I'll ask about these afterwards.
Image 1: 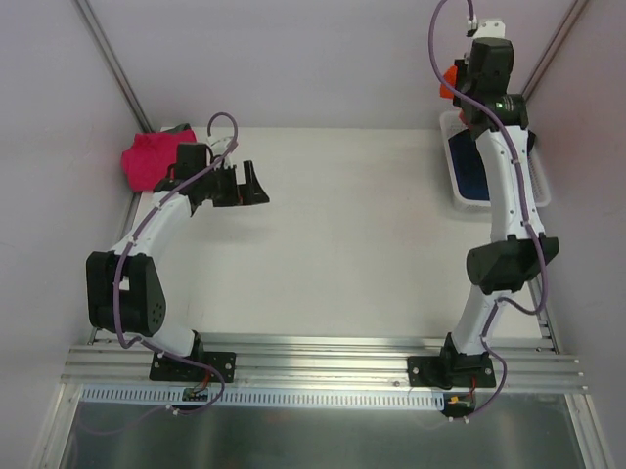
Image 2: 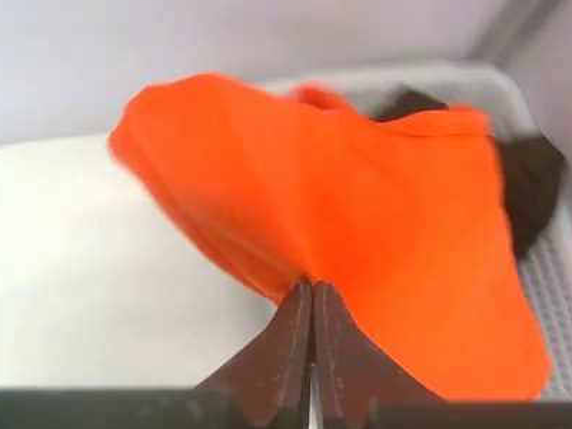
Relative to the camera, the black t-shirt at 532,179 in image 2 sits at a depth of 492 mm.
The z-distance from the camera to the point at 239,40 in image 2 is 452 mm.
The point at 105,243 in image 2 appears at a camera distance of 524 mm.
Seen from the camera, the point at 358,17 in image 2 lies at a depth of 449 mm.
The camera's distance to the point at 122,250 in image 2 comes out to 524 mm.
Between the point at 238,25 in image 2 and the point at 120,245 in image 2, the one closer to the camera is the point at 238,25 in image 2.
